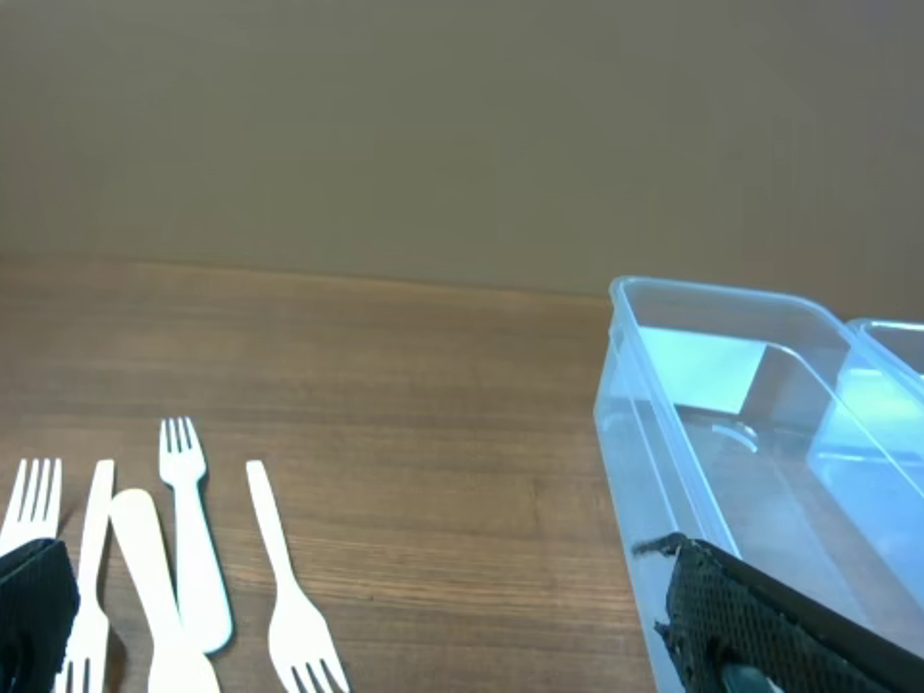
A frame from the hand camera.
**Question:** How far forward until the jaws are level with the fork at pixel column 299, row 638 (inches)? Tell me briefly.
**Answer:** Still 4.6 inches.

**Question:** How far forward until the jaws are level with the white handle at pixel column 201, row 580 (inches)? Tell me briefly.
**Answer:** Still 5.6 inches.

**Question:** How far forward until the jaws are level with the container at pixel column 782, row 451 (inches)? Tell me briefly.
**Answer:** Still 10.7 inches.

